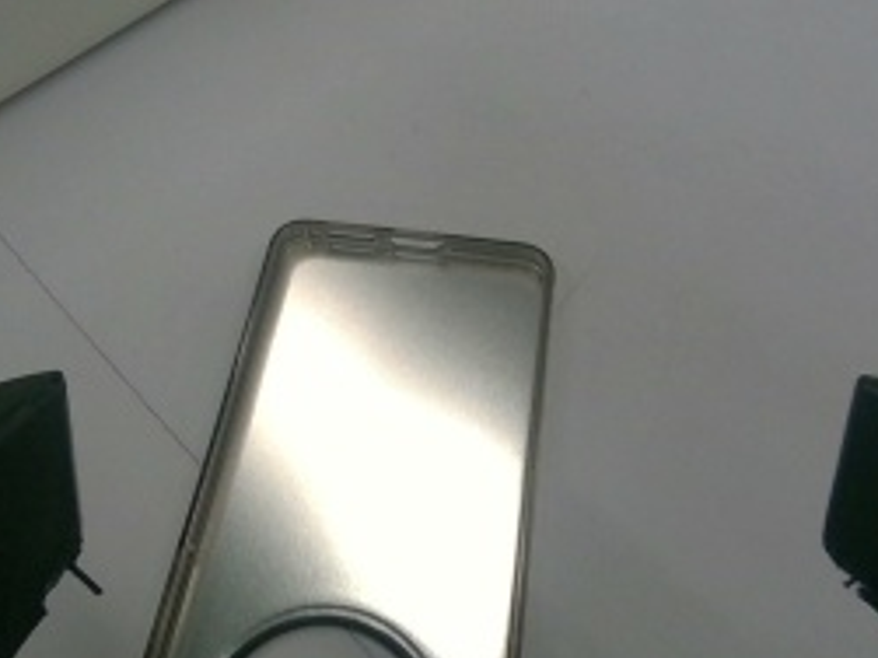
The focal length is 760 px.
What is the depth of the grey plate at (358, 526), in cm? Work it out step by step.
True size ≈ 8.2 cm
Opposite edges: (197, 497), (527, 530)
Size in the image = sqrt((527 - 197)^2 + (530 - 497)^2) = 332 px
Depth = focal length * true size / size in the image = 760 * 8.2 / 332 = 18.8 cm
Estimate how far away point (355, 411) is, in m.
0.199
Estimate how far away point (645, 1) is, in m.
0.259
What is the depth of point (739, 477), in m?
0.184
